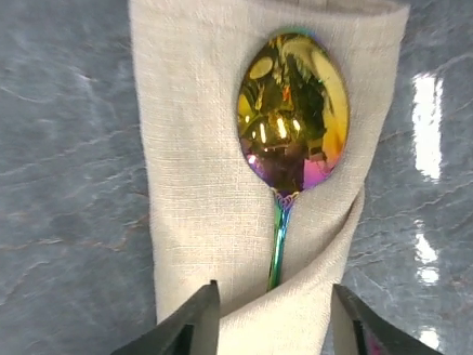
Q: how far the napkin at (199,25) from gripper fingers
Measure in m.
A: 0.092
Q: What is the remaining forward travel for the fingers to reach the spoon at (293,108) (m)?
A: 0.048
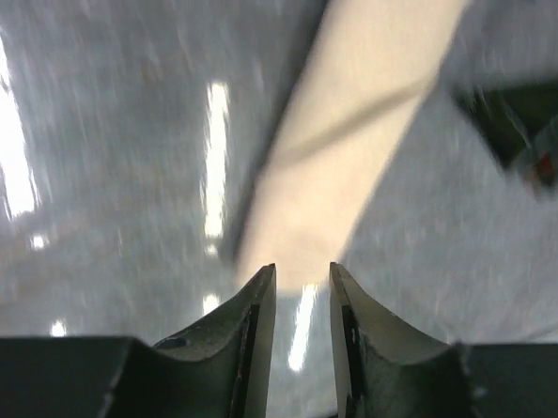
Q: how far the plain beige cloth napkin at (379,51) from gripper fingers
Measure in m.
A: 0.135
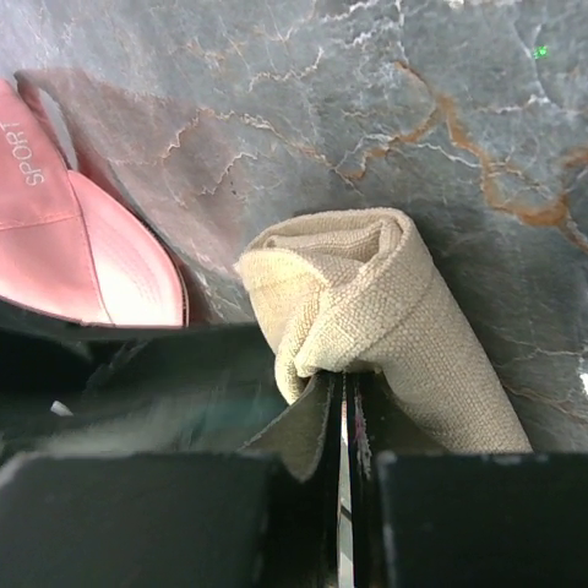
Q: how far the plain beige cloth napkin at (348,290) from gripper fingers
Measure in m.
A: 0.052
